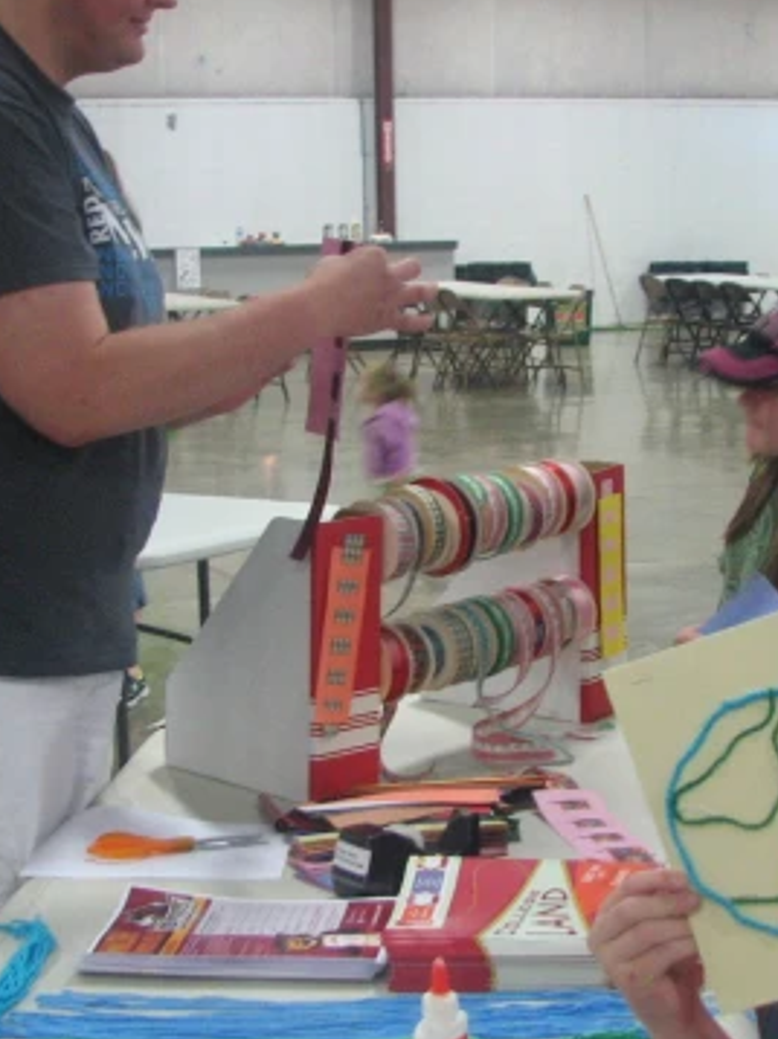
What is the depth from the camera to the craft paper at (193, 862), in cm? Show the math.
Edge pixels: (39, 849), (287, 854)
True size across the line of sight ≈ 27.0 cm
Size in pixels = sqrt((287 - 39)^2 + (854 - 849)^2) = 248 px
Focal length ≈ 1870 px
Depth = focal length * true size / size in pixels = 1870 * 27.0 / 248 = 203.6 cm
